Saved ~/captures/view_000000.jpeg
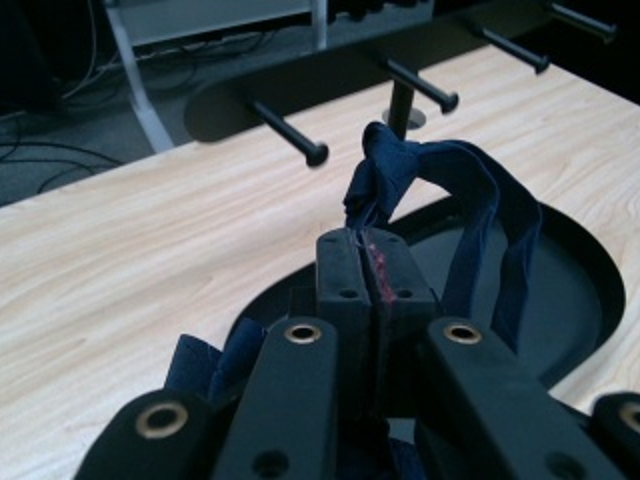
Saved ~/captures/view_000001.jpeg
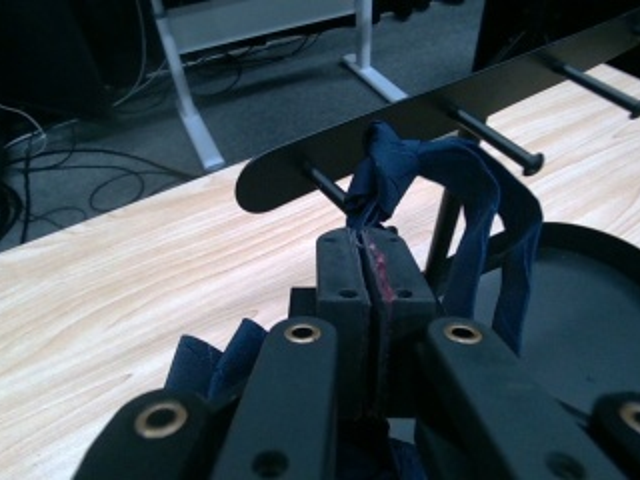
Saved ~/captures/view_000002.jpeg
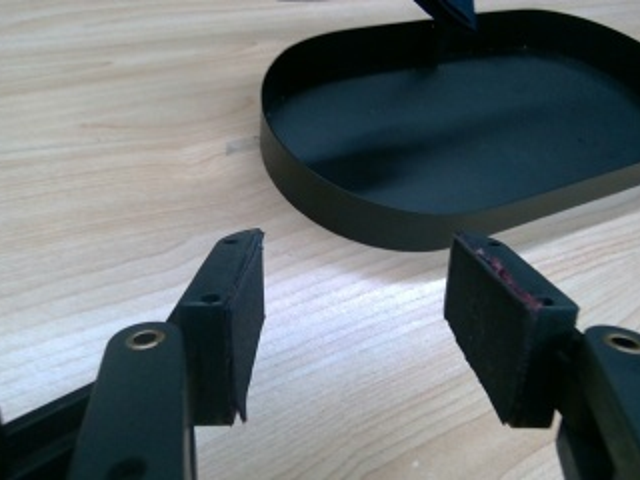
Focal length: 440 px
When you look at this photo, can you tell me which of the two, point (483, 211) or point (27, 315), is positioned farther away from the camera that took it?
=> Point (483, 211)
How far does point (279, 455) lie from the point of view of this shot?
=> 152 millimetres
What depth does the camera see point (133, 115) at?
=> 245 millimetres
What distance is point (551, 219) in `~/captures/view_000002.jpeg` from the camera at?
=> 242 millimetres
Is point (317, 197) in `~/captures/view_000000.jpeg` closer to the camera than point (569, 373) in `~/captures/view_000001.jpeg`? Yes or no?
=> No
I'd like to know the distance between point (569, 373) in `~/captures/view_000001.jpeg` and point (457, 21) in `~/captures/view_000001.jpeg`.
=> 2186 millimetres
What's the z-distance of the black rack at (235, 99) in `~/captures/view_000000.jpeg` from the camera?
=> 152 millimetres
